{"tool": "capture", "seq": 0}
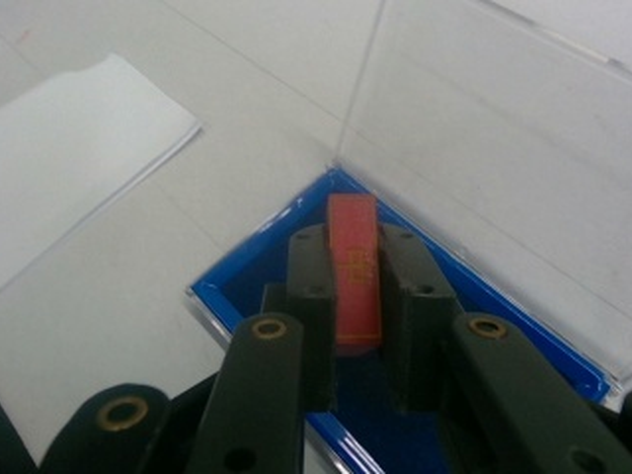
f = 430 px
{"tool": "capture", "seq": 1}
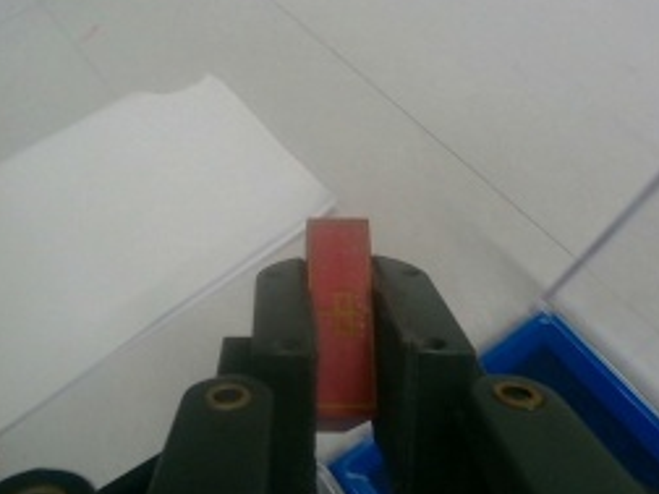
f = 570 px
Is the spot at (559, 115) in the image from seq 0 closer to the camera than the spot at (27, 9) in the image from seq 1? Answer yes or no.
yes
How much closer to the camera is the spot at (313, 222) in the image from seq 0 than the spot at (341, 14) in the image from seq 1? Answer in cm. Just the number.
9.3
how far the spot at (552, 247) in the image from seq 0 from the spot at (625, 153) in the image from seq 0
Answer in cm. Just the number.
6.6
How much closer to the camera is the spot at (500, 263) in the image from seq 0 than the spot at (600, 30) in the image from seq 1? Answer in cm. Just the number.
8.1
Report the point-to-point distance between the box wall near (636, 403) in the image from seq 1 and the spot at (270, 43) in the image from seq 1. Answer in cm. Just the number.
20.7
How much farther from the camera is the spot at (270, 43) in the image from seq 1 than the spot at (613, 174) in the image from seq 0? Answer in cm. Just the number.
6.8
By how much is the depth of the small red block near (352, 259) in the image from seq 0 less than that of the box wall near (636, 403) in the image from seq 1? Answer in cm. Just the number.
6.5
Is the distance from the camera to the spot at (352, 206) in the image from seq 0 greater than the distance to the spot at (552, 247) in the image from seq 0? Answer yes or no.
no
